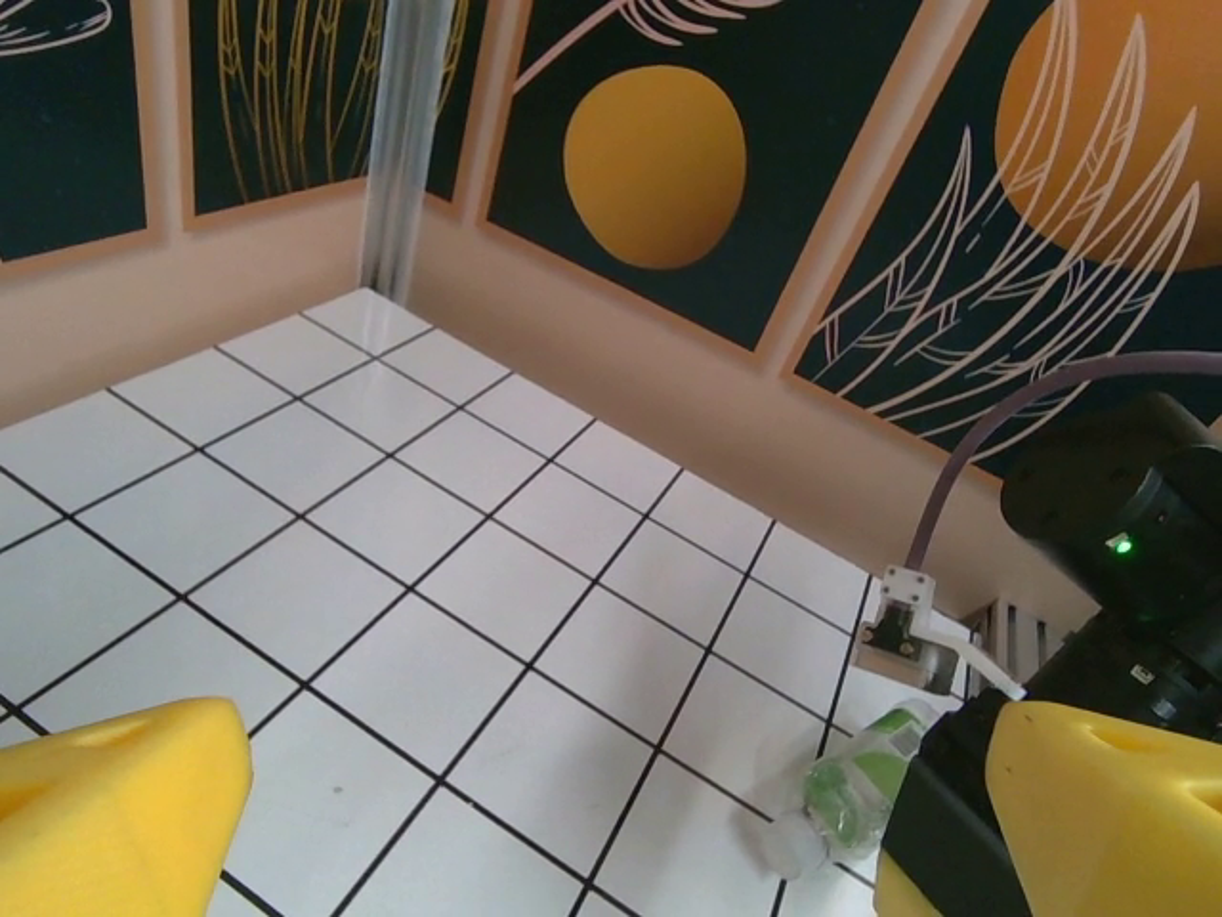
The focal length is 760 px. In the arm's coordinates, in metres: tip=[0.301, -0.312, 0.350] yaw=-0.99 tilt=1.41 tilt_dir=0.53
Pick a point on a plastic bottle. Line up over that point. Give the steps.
Plastic bottle: at (850, 788)
Spot straight below the gripper: below the image
Offset right in the image ≈ 0.232 m
Offset up in the image ≈ 0.192 m
Image right, in the arm's axes = (cos(yaw), sin(yaw)) = (cos(-0.99), sin(-0.99)) = (0.549, -0.836)
Image up, in the arm's axes = (-sin(yaw), cos(yaw)) = (0.836, 0.549)
Move = offset right · image right + offset up · image up = 0.232 · (0.549, -0.836) + 0.192 · (0.836, 0.549) = (0.288, -0.089) m
Target = tip + move = (0.301, -0.312) + (0.288, -0.089) = (0.589, -0.401) m
Length of the move = √(0.288² + (-0.089)²) = 0.301 m
Lined up to begin with (within 0.02 m)? 0.301 ≥ 0.02, so no
